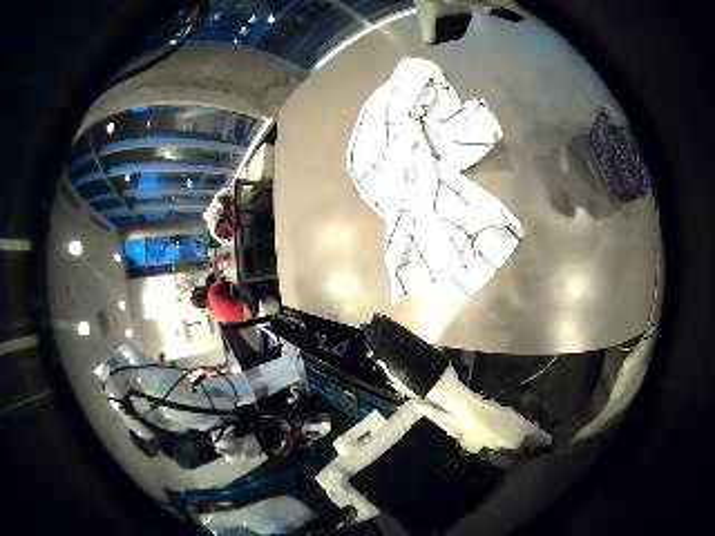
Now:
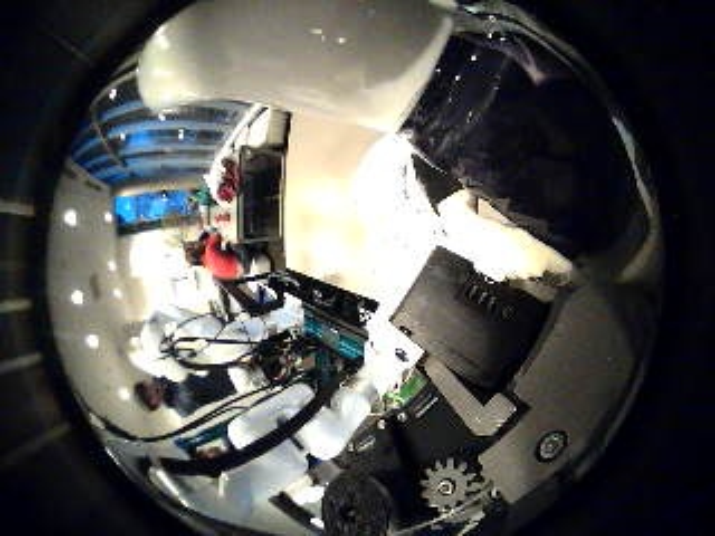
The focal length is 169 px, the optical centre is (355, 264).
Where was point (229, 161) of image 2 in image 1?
[225, 198]
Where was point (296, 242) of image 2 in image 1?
[289, 270]
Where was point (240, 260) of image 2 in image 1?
[246, 302]
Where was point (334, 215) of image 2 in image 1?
[331, 221]
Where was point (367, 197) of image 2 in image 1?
[375, 169]
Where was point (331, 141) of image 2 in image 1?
[320, 136]
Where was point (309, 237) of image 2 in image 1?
[304, 260]
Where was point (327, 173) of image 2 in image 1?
[318, 171]
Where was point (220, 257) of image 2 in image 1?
[222, 299]
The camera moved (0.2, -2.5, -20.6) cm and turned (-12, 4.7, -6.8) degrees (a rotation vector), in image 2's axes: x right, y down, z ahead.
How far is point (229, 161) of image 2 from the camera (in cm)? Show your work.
In image 1: (225, 198)
Lens distortion: too large to triangulate
Estimated depth ~ 122.0 cm
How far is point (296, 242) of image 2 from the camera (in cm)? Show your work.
In image 1: (289, 270)
Lens distortion: small
Without the rotation = (289, 270) rotated by (12, -4.7, 6.8) degrees = (273, 225)
Disparity in x = 273 - 296 = -23 px
Pixels from centre = 273 - 355 = -82 px
Depth = (focal length * move right - pixels from centre * move ahead) / disparity = (169 * 0.2 - (-82) * (-20.6)) / (-23) = (33.8 - 1689.2) / (-23) = -1655.4 / (-23) = 72.0 cm
